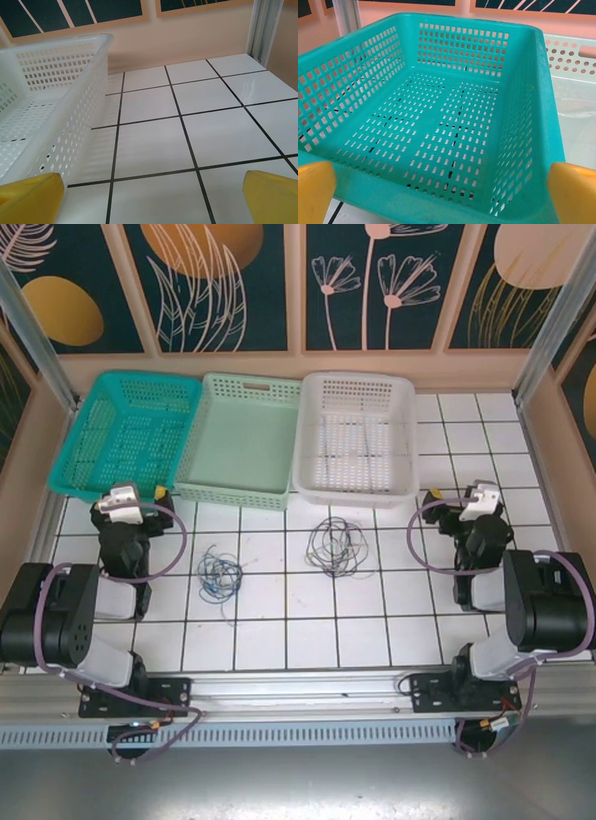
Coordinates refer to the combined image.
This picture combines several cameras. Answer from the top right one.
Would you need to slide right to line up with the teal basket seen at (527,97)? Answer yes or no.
yes
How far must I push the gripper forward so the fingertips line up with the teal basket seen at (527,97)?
around 12.5 cm
